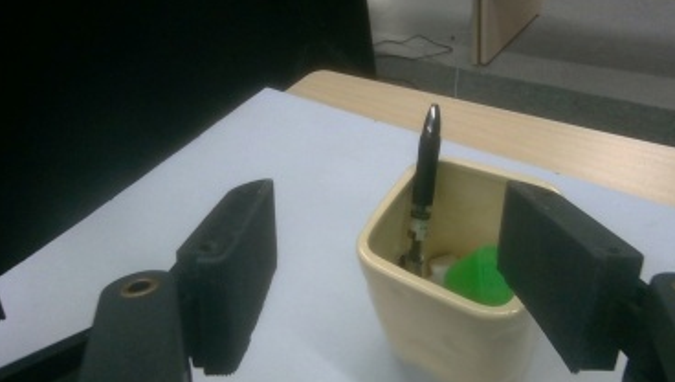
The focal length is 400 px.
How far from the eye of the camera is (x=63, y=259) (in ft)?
1.327

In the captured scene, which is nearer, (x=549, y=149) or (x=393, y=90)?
(x=549, y=149)

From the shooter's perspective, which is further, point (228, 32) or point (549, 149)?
point (228, 32)

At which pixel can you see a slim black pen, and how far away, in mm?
[424, 184], 213 mm

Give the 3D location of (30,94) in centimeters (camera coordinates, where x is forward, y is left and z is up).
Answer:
(77.5, 58.7, 18.5)

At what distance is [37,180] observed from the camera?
827 mm

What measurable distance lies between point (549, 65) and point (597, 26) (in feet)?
1.355

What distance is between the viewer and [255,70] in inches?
46.81

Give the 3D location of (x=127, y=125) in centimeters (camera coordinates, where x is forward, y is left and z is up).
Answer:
(92.7, 48.2, 15.0)

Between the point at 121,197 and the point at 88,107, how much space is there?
519 mm

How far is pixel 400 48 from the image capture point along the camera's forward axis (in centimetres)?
198.3

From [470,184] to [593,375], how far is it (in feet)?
0.443

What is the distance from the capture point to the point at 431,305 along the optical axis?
0.565ft

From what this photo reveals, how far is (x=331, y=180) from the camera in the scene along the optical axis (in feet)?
1.313

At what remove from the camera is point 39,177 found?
82.7 cm

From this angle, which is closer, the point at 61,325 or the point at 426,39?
the point at 61,325

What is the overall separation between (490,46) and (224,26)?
1.163 m

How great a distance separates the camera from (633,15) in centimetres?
177.8
